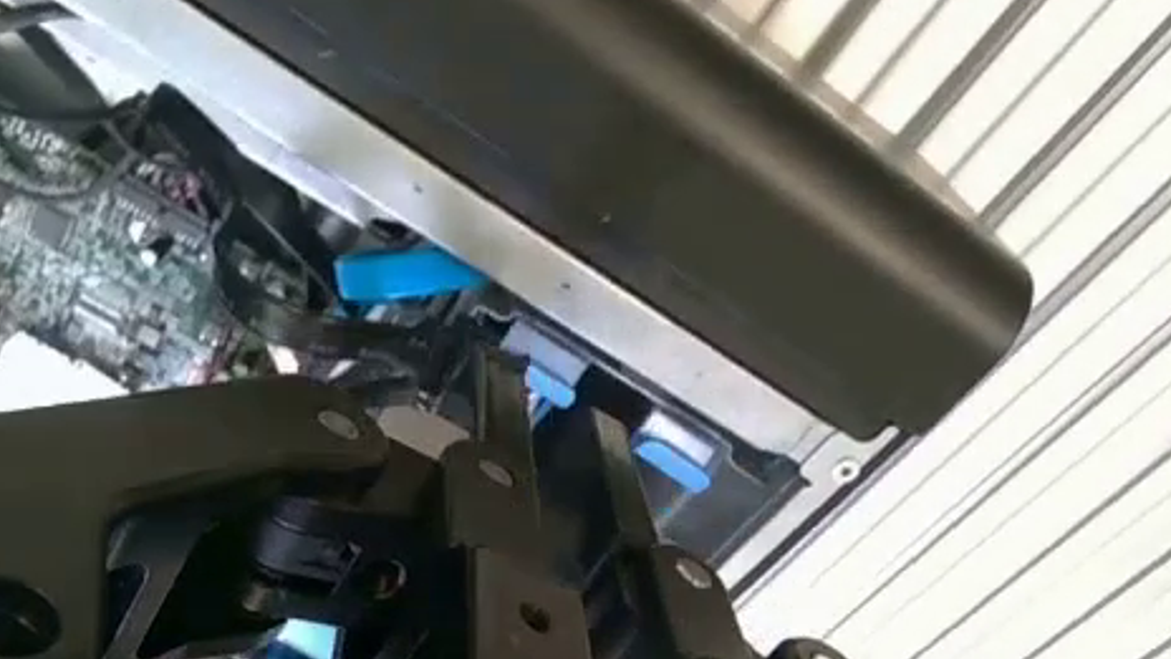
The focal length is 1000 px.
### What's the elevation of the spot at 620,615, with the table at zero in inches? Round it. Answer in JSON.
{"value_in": 9}

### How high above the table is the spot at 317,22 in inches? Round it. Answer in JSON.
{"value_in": 6}

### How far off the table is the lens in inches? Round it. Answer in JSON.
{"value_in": 12}

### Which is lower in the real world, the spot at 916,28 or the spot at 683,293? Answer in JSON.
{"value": "spot at 916,28"}

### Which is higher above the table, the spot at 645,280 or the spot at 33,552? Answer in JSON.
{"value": "spot at 33,552"}

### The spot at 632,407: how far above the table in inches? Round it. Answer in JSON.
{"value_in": 6}

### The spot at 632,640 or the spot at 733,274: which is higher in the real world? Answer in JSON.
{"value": "spot at 632,640"}

